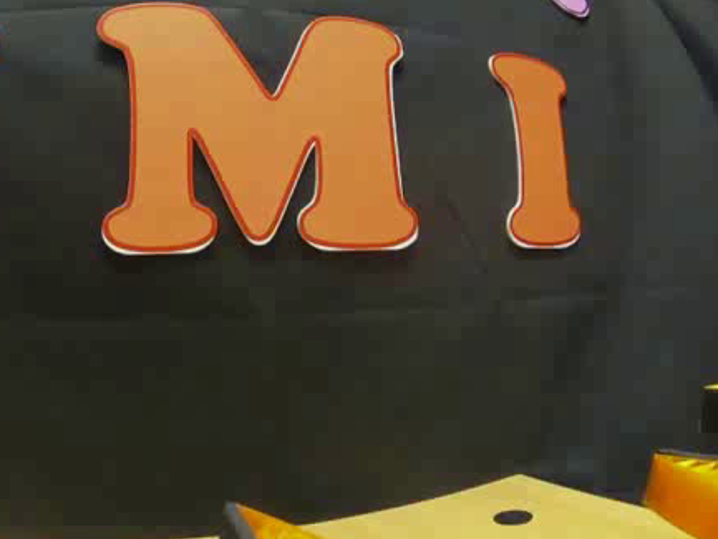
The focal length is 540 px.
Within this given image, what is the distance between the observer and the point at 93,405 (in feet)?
1.59

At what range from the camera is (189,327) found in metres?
0.54

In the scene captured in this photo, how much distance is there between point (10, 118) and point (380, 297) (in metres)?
0.47

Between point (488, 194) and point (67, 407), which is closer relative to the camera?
point (67, 407)

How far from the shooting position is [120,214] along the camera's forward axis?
48.0cm

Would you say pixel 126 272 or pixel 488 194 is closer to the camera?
pixel 126 272

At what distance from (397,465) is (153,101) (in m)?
0.57

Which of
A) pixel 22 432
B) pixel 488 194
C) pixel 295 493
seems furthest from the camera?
pixel 488 194

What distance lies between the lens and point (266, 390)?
578 millimetres

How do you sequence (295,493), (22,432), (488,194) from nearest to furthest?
(22,432) → (295,493) → (488,194)

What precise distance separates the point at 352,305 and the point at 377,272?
5.4cm

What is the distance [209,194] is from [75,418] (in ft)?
1.01

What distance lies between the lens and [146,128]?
1.623ft

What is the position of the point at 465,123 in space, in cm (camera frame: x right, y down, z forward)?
(16.6, -21.9, 71.8)

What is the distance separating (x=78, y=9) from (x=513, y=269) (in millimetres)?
665

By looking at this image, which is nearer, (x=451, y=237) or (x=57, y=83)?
(x=57, y=83)

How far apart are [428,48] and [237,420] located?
23.52 inches

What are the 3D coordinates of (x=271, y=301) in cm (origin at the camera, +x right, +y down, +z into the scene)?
(-9.7, 3.9, 57.8)

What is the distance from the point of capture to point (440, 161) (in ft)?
2.25

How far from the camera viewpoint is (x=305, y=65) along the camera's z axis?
585mm

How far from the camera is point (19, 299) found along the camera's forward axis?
0.45 meters

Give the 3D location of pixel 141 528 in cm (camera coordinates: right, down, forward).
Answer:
(-21.1, 33.2, 49.4)

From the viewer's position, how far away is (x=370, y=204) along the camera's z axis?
0.62m
